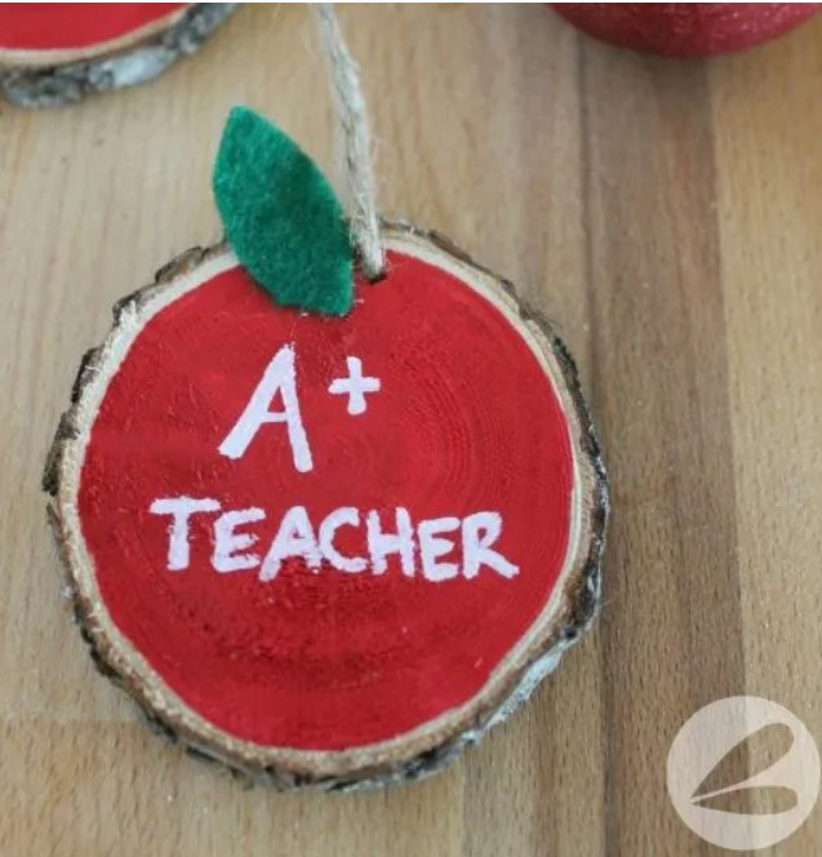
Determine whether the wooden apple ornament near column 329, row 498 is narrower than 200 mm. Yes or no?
Yes.

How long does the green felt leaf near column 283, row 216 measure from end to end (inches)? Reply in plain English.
The actual length of the green felt leaf near column 283, row 216 is close to 1.2 in.

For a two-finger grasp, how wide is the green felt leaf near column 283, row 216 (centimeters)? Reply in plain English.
The width across the green felt leaf near column 283, row 216 works out to 1.6 cm.

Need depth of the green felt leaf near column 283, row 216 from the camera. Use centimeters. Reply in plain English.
From the lens, the green felt leaf near column 283, row 216 is about 26.9 cm away.

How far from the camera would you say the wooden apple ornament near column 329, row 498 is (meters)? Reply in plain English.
The camera sees the wooden apple ornament near column 329, row 498 at a depth of 0.264 m.

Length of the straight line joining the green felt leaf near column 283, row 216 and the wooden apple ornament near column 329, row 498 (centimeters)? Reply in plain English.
The distance of the green felt leaf near column 283, row 216 from the wooden apple ornament near column 329, row 498 is about 3.9 cm.

